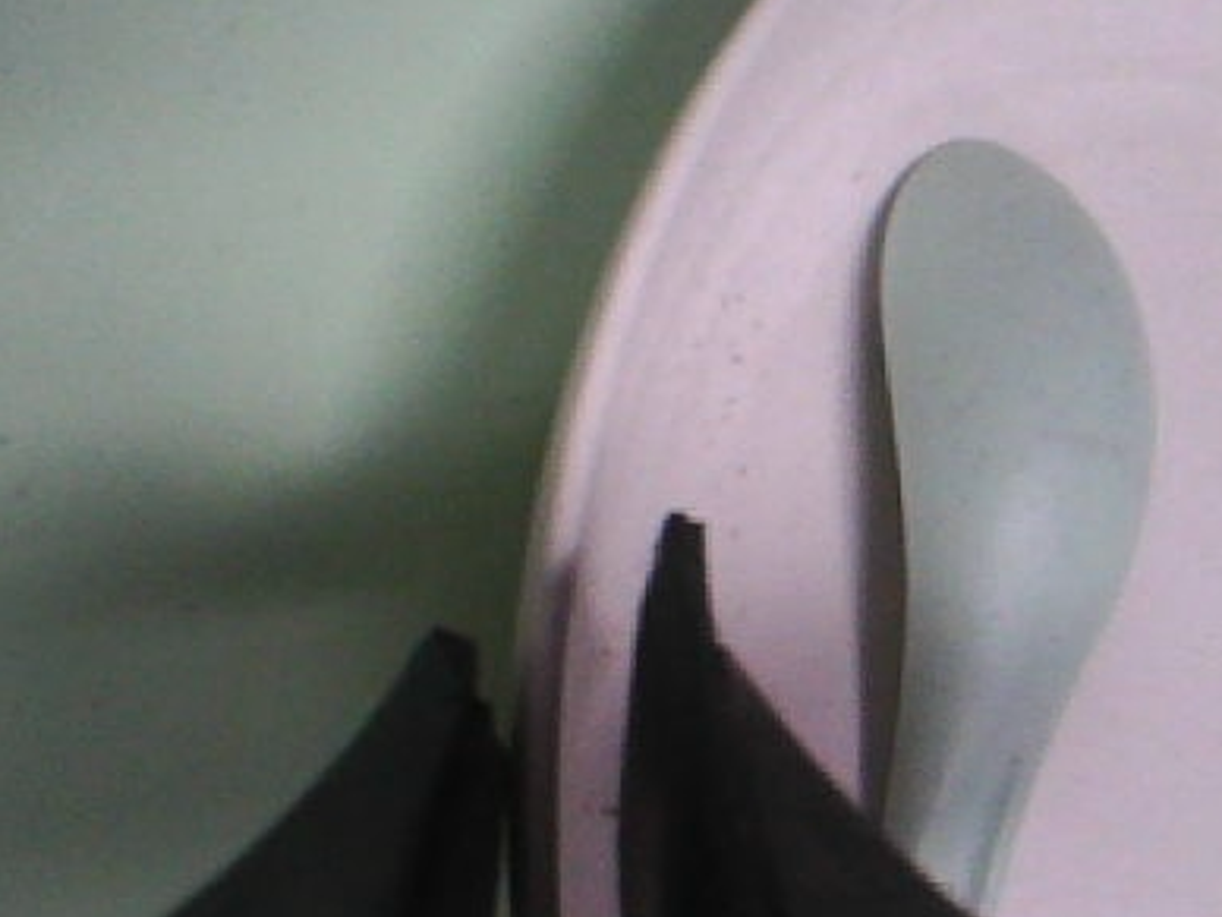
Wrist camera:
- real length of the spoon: 8cm
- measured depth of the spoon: 17cm
